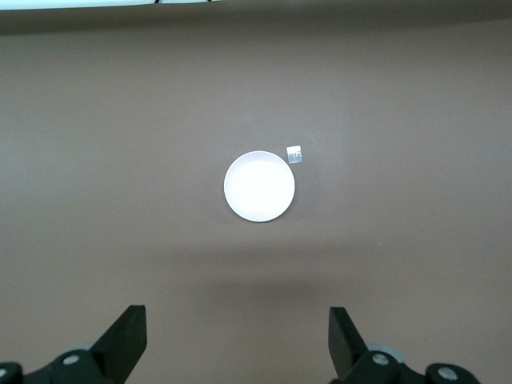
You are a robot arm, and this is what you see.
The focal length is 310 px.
[request] Find a small square tag. Give the pixel, then the depth in cm.
[reply] (x=294, y=154), 56.0 centimetres
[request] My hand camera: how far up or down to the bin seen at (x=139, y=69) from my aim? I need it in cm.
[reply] no bin in view
